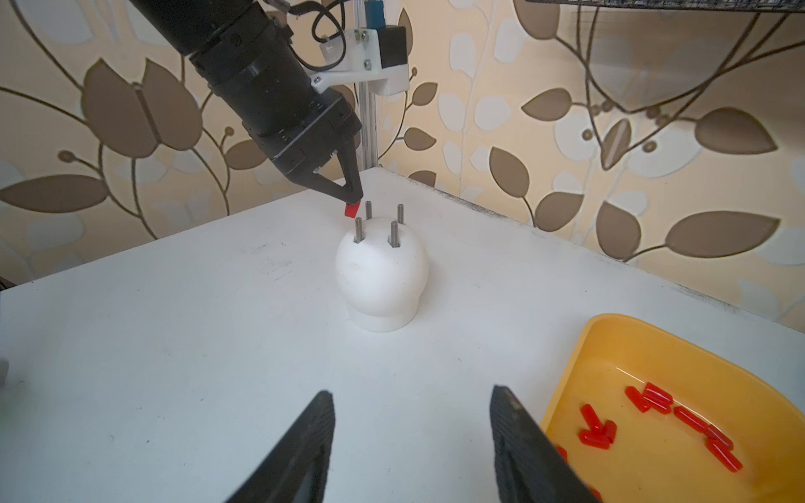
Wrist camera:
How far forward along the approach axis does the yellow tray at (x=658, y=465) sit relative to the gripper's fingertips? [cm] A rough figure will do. Roughly 8 cm.
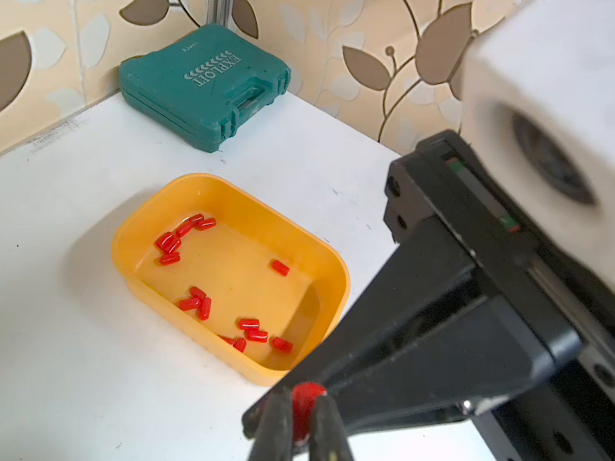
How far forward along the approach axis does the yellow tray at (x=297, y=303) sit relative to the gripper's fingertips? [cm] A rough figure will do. Roughly 30 cm.
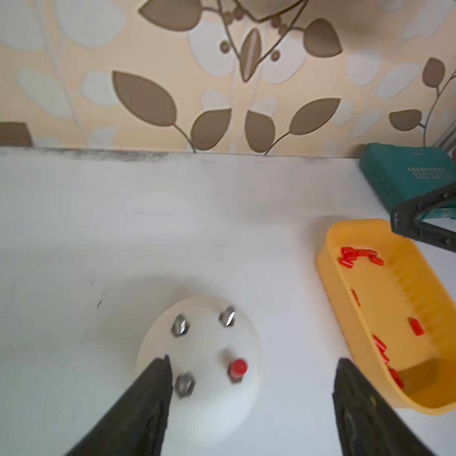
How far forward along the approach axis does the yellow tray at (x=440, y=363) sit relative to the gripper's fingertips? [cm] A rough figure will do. Roughly 18 cm.
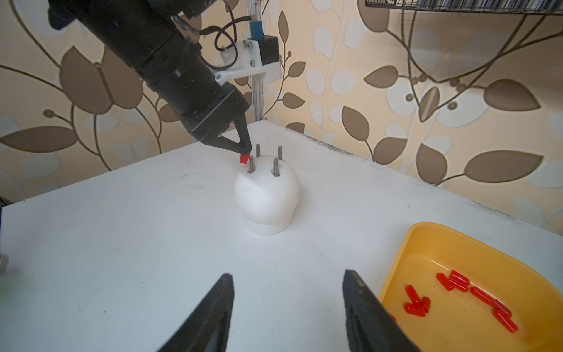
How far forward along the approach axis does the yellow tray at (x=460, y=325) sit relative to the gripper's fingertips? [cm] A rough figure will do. Roughly 8 cm.
